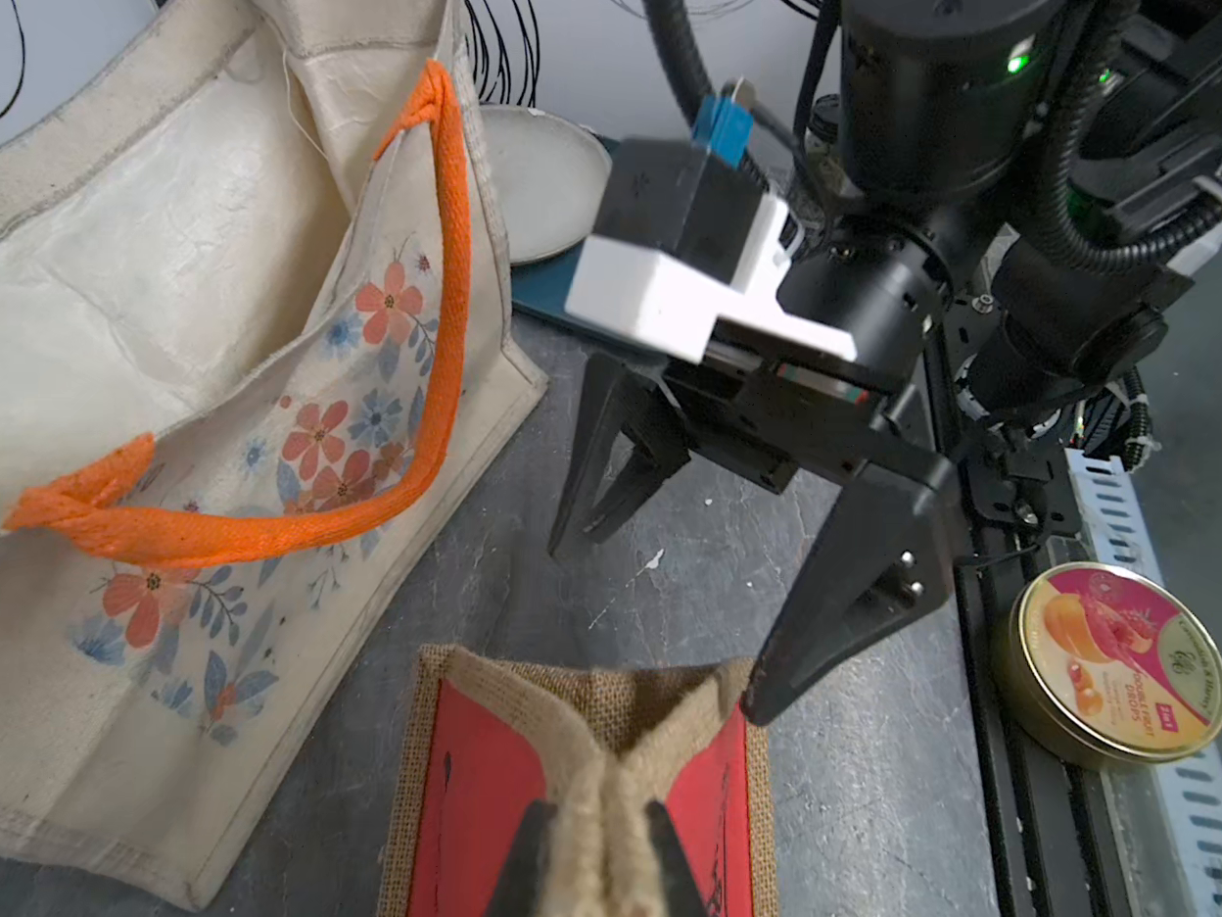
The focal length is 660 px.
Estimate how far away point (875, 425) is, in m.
0.190
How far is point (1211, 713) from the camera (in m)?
0.327
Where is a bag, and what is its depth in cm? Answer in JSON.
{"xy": [215, 266], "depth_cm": 32.3}
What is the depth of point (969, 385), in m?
0.470
